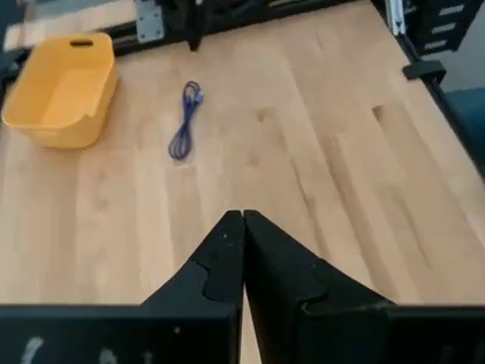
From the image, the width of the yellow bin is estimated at 158mm.
